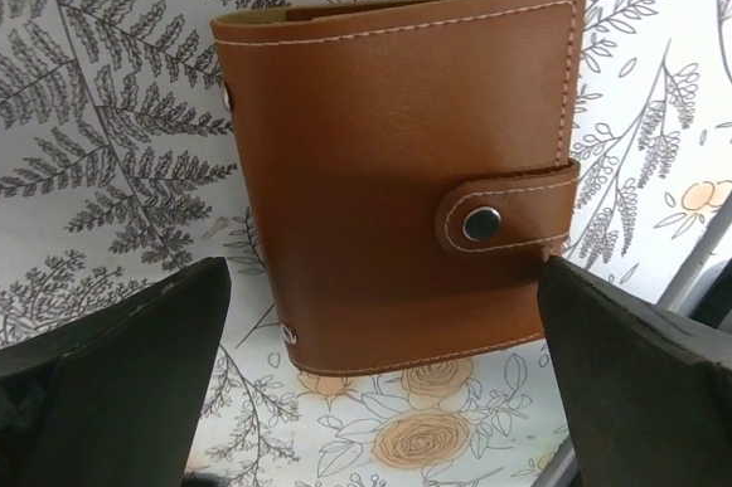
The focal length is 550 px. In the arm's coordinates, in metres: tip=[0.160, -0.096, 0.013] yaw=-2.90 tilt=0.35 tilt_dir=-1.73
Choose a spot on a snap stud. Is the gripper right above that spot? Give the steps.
Snap stud: pixel (484, 218)
Spot straight below the gripper: (381, 269)
Gap right in the picture ≈ 0.023 m
Gap up in the picture ≈ 0.022 m
Picture right, in the arm's axes = (cos(yaw), sin(yaw)) = (cos(-2.90), sin(-2.90)) = (-0.971, -0.239)
Picture up, in the arm's axes = (-sin(yaw), cos(yaw)) = (0.239, -0.971)
Move = gap right * picture right + gap up * picture up = 0.023 * (-0.971, -0.239) + 0.022 * (0.239, -0.971) = (-0.017, -0.027) m
Goal = tip + move = (0.160, -0.096) + (-0.017, -0.027) = (0.143, -0.123) m
Distance to move = sqrt((-0.017)^2 + (-0.027)^2) = 0.032 m
Lined up (within 0.02 m)? 0.032 >= 0.02, so no
